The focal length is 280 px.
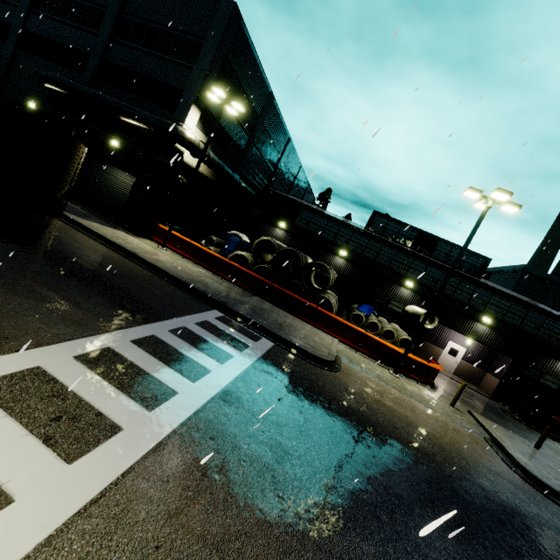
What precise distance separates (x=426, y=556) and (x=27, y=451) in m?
6.09

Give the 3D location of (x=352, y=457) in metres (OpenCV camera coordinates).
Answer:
(1.61, 3.95, 6.25)

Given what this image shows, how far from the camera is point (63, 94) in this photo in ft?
64.8

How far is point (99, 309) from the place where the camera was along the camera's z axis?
729cm

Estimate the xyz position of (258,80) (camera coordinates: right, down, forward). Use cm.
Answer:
(-170, -1576, 2217)

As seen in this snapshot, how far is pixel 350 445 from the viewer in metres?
6.65

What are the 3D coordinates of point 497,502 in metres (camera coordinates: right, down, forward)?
(5.67, 5.81, 7.30)

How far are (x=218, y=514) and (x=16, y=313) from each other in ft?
17.8

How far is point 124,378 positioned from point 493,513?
9.04 m

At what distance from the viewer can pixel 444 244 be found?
2531 cm

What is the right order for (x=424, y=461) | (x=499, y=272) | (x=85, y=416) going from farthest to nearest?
(x=499, y=272) → (x=424, y=461) → (x=85, y=416)

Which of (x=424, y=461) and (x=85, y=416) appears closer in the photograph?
(x=85, y=416)

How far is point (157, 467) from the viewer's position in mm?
3895

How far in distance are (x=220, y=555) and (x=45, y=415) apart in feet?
9.65

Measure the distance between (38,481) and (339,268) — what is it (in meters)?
23.0

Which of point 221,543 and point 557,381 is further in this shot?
point 557,381

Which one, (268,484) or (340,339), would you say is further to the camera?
(340,339)

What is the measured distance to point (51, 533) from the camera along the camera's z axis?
2744mm

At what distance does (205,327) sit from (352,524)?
21.4ft

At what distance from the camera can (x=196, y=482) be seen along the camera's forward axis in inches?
156

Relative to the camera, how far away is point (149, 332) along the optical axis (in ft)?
24.1

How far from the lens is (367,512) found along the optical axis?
4.91 meters

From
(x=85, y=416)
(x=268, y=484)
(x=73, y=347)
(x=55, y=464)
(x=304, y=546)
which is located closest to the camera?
(x=55, y=464)
